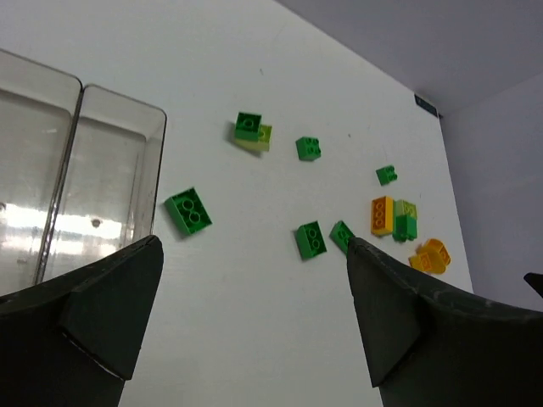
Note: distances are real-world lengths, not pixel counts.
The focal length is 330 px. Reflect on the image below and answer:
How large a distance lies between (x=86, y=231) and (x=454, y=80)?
862 millimetres

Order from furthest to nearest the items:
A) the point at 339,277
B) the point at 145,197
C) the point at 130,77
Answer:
the point at 339,277 > the point at 130,77 > the point at 145,197

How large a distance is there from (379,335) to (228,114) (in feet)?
1.33

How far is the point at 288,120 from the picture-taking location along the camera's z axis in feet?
1.74

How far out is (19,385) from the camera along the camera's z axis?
0.07 meters

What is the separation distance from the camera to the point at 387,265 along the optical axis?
4.13 inches

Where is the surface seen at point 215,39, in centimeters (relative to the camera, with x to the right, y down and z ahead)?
(-7.3, -24.4, 48.3)

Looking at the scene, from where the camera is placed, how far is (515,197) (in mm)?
770

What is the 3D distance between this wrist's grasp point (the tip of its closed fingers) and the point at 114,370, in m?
0.07

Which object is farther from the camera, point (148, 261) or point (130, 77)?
point (130, 77)

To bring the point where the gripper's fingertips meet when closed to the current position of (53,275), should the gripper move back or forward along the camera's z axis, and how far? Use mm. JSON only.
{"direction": "forward", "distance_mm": 148}

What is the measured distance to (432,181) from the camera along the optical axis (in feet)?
2.54

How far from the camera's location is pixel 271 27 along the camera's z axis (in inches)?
22.31

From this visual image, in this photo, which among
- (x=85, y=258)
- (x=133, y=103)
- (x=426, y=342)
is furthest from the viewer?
(x=133, y=103)

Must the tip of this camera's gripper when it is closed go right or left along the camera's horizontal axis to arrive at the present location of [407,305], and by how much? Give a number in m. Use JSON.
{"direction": "right", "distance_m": 0.042}

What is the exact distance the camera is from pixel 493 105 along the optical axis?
33.19 inches

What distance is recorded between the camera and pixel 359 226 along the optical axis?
0.57m

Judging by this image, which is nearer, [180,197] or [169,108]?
[180,197]

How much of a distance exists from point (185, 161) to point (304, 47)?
35.4 cm

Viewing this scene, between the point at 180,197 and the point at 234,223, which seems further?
the point at 234,223

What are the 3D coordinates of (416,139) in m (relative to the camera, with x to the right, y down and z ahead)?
(0.355, -0.158, 0.779)

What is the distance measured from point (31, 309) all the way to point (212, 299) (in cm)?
32.5

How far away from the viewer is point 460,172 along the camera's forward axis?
34.69 inches

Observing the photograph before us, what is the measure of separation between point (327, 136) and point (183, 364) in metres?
0.42

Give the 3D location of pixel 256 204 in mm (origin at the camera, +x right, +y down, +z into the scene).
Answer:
(-12, -3, 453)

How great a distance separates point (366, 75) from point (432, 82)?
0.690 ft

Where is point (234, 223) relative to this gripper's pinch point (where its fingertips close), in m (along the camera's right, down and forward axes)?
(-0.034, 0.004, 0.275)
